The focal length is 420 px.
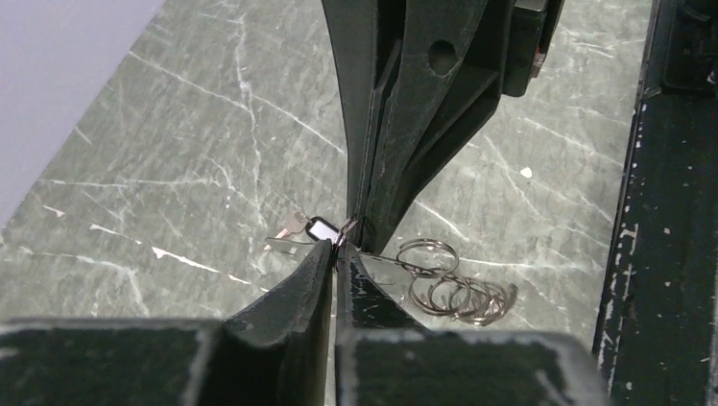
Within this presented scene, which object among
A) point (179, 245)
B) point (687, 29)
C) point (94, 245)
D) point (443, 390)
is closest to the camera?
point (443, 390)

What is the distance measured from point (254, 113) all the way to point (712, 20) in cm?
45.9

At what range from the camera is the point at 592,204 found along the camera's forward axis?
13.26 inches

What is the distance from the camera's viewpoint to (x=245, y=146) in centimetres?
48.5

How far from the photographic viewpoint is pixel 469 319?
0.33m

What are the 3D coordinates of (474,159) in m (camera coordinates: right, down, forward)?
(0.107, -0.040, 0.387)

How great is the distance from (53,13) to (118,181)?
0.26 m

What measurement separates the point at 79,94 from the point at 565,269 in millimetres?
688

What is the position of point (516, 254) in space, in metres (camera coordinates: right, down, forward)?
(0.128, 0.042, 0.337)

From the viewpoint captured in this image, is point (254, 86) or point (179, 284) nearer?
point (179, 284)

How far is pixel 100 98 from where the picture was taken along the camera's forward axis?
0.62 meters

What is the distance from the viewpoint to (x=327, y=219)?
0.41 m

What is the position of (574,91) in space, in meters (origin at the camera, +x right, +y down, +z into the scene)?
(0.201, -0.104, 0.387)

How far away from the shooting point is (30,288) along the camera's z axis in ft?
1.60

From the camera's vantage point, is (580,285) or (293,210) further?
(293,210)

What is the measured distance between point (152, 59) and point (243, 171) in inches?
12.03

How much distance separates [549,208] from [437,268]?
105mm

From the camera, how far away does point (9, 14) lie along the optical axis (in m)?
0.52

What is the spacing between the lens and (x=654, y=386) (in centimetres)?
27.3

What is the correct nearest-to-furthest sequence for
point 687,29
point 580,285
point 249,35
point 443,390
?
point 443,390
point 580,285
point 687,29
point 249,35

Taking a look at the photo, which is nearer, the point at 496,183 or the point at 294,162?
the point at 496,183

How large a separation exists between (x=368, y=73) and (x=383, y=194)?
0.04m

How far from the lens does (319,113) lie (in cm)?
47.2
